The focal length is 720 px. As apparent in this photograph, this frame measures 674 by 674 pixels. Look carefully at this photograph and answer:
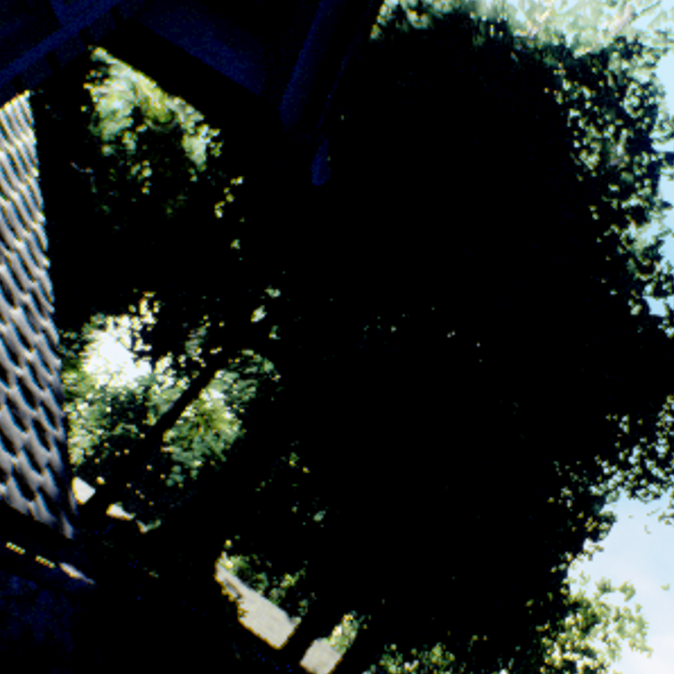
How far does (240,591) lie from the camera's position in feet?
180

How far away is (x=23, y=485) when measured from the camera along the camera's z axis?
3521 mm

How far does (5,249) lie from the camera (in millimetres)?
4168

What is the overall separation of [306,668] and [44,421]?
162 feet

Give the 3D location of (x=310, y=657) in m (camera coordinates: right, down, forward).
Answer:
(-1.39, 22.72, 50.36)

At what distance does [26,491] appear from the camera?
352 centimetres

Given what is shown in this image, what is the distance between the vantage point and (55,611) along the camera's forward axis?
14.1 m

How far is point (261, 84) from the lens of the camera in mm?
3258

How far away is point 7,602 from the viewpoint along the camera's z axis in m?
13.9

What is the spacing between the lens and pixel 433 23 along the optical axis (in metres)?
23.3

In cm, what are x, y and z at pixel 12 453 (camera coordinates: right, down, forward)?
(-139, 54, 350)

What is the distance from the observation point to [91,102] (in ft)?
164

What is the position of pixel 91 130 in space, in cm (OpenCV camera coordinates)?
(-1292, -1118, 4434)
